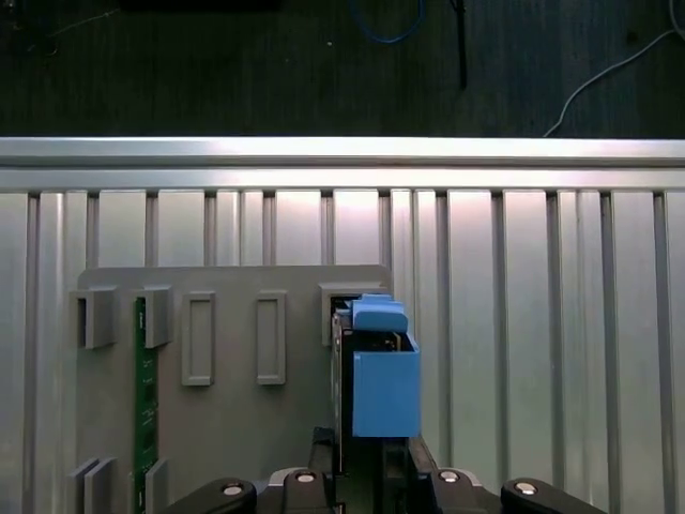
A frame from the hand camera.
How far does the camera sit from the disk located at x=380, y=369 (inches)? 4.9 inches
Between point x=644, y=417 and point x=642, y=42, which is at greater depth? Point x=642, y=42
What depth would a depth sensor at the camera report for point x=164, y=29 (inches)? 43.6 inches
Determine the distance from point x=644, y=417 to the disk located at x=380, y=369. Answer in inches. 10.9 inches
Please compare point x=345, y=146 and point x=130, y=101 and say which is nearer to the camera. Point x=345, y=146
